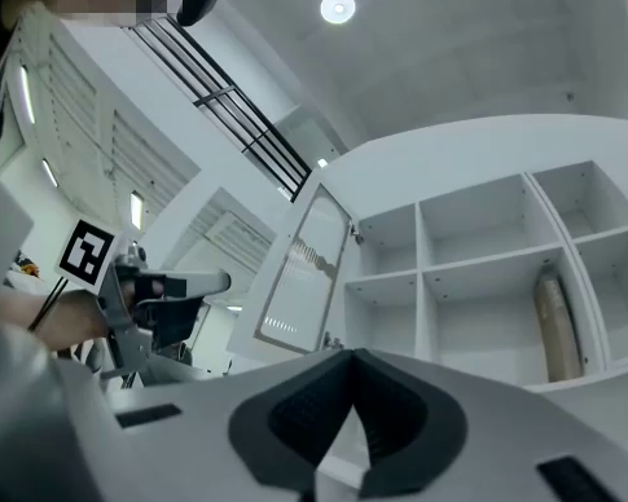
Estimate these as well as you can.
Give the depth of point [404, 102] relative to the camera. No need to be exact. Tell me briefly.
About 3.5m from the camera.
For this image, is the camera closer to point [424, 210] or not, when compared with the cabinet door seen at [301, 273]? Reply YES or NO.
NO
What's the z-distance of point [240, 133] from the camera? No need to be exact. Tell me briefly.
2.2m, roughly.
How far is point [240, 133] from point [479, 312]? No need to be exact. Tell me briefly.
Looks like 2.8m.
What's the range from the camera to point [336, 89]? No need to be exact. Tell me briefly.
3.7m.
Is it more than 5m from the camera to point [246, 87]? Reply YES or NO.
NO
